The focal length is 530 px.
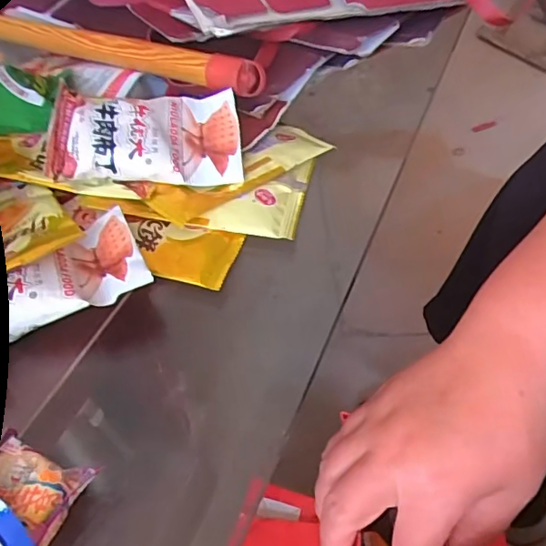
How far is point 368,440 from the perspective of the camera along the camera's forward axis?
0.29 m

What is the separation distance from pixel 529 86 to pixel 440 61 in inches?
29.41

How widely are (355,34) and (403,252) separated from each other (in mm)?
595

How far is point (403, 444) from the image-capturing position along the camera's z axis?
0.27 metres

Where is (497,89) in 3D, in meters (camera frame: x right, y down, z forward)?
(0.556, -0.455, 1.322)

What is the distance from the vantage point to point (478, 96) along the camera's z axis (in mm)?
1287

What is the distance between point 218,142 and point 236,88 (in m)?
0.05

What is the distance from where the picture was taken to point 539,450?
0.865ft

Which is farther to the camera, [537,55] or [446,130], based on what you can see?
[537,55]

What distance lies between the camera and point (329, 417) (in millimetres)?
804

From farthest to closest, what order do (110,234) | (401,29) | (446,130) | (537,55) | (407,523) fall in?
(537,55)
(446,130)
(401,29)
(110,234)
(407,523)

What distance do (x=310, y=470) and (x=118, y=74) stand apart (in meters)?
0.58

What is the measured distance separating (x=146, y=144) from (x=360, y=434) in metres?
0.24

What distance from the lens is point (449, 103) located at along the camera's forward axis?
4.126 feet

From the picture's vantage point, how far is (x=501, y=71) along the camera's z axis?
1365 mm

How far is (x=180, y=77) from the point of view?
432 millimetres

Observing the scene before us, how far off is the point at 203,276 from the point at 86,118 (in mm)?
142

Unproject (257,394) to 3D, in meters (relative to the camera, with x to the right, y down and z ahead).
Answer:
(-0.024, 0.182, 0.798)

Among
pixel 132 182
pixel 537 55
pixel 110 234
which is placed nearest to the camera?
pixel 110 234

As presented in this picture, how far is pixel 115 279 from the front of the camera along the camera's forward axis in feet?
1.03

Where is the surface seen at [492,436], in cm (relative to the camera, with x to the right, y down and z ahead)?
(10.7, 8.0, 26.0)

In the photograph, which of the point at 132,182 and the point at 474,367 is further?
the point at 132,182

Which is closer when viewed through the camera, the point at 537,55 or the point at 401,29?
the point at 401,29
